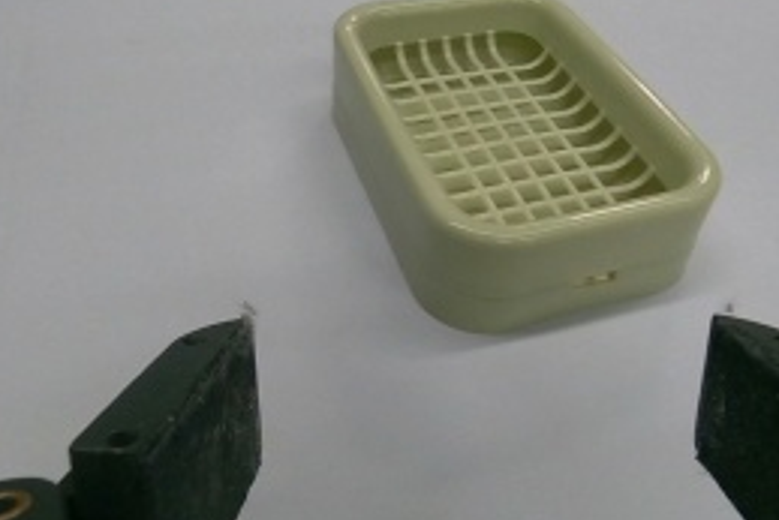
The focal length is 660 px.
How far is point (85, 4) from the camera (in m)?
0.277
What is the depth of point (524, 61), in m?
0.240
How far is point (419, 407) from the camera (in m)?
0.162
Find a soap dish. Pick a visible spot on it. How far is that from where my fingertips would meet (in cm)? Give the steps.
Where the fingertips would meet: pixel (467, 365), depth ≈ 11.4 cm
Soap dish: pixel (527, 157), depth ≈ 19.8 cm
Ahead = object depth - fingertip depth = 19.8 - 11.4 = 8.4 cm
Right of the fingertips ≈ 2.5 cm
Down from the fingertips ≈ -5.7 cm
Total distance = √(ahead² + right² + down²) = √(8.4² + 2.5² + (-5.7)²) = 10.5 cm
